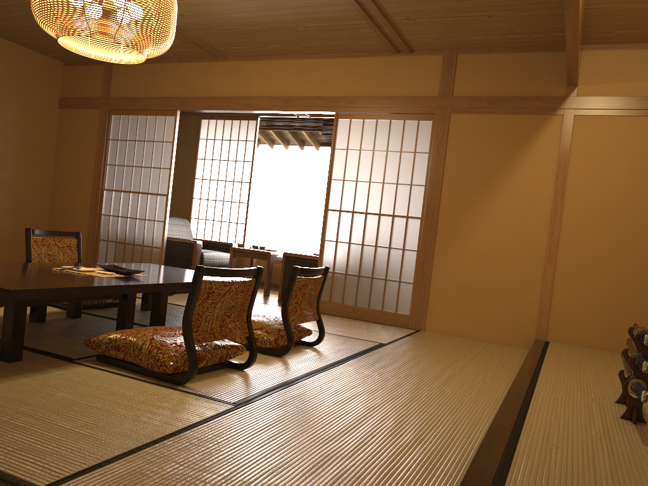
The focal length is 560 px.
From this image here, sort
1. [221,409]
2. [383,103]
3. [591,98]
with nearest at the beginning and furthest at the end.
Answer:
[221,409] < [591,98] < [383,103]

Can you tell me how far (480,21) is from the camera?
4.27m

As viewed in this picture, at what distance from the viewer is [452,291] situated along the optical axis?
490 centimetres

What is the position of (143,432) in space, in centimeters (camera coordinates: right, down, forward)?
(-62, 61, 192)

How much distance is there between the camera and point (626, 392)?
2.43 m

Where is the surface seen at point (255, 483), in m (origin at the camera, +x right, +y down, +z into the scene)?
(-0.20, 0.66, 1.63)

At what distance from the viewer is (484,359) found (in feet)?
13.0

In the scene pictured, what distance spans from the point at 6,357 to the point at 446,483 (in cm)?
202

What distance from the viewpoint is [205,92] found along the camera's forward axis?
6009 mm

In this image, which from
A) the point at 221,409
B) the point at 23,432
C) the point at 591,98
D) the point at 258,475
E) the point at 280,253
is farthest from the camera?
the point at 280,253

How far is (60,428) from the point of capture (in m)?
1.88

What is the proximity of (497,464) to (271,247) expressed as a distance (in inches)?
445

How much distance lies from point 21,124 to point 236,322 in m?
5.12

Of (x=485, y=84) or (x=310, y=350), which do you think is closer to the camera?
(x=310, y=350)

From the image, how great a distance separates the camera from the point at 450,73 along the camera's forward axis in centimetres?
494

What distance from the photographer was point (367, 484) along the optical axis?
171 centimetres

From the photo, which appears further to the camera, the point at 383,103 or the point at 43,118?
the point at 43,118

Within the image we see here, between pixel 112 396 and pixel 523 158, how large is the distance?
3754 millimetres

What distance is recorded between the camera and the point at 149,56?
11.4ft

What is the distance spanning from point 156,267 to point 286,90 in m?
2.35

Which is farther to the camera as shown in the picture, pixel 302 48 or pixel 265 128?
pixel 265 128

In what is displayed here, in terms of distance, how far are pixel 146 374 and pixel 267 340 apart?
85 centimetres

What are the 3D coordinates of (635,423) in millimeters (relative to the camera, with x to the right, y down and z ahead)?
(1317, 716, 2371)
